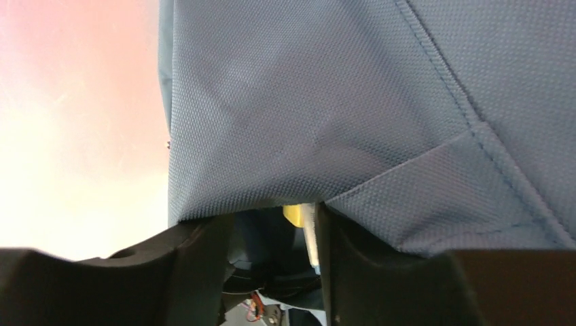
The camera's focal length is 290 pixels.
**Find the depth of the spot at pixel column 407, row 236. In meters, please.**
Looks like 0.084 meters.

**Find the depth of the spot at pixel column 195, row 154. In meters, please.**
Looks like 0.106 meters.

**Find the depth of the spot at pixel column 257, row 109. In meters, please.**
Looks like 0.103 meters.

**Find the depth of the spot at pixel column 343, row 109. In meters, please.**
Looks like 0.096 meters.

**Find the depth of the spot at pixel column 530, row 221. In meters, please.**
Looks like 0.077 meters.

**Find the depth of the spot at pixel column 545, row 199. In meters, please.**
Looks like 0.076 meters.

